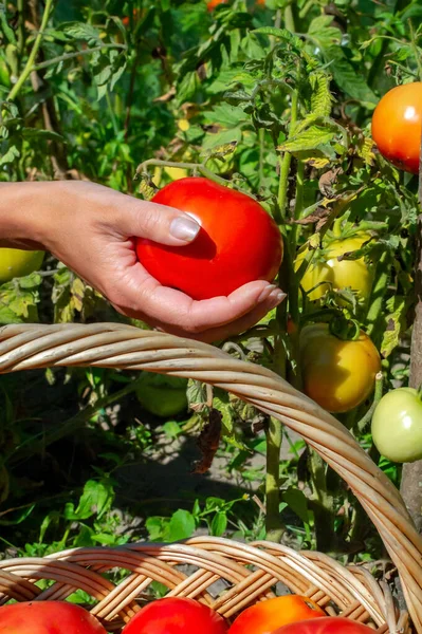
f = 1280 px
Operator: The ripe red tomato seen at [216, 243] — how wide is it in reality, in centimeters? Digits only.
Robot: 9.4
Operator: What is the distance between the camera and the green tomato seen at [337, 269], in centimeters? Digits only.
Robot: 100.0
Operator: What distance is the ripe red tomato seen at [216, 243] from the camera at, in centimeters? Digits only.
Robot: 82.7
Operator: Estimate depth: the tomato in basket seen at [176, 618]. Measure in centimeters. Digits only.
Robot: 82.8
